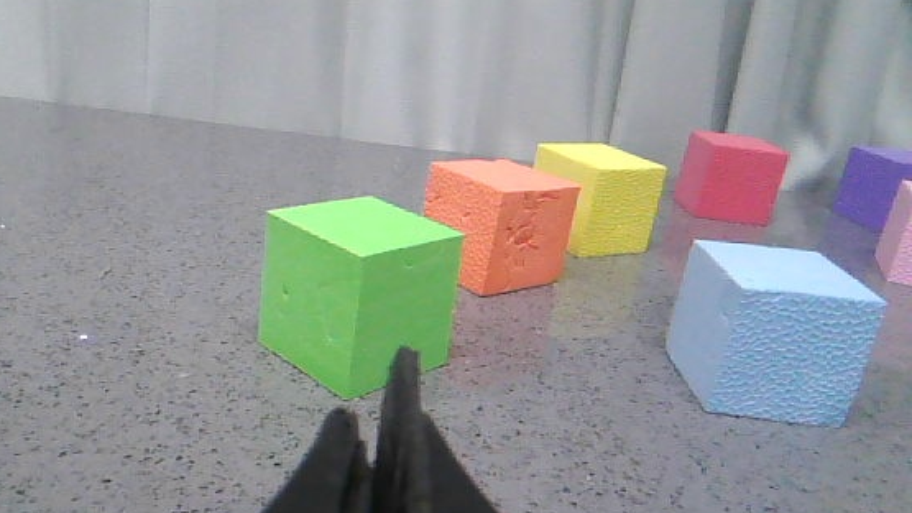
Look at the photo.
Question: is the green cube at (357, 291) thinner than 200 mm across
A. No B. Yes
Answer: B. Yes

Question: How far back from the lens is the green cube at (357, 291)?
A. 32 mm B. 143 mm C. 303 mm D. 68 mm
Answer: C. 303 mm

